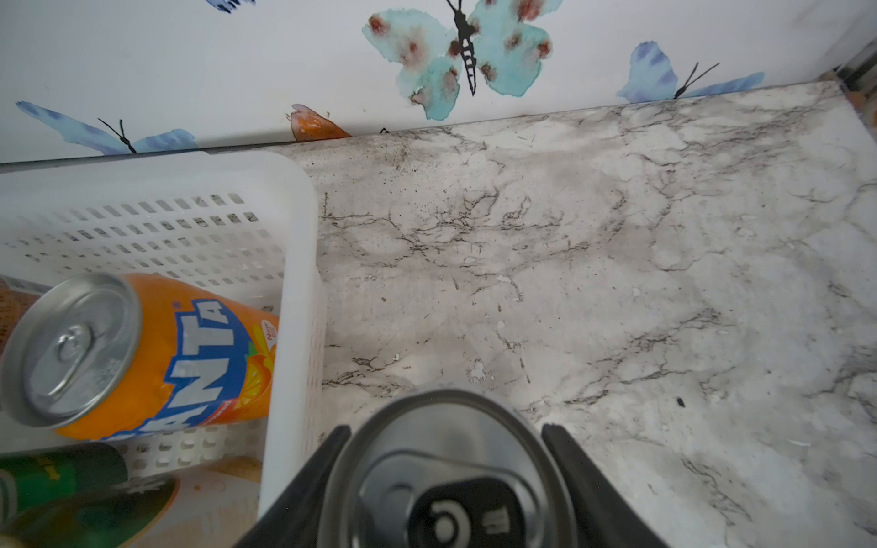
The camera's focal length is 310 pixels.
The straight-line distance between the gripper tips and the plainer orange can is 0.115 m.
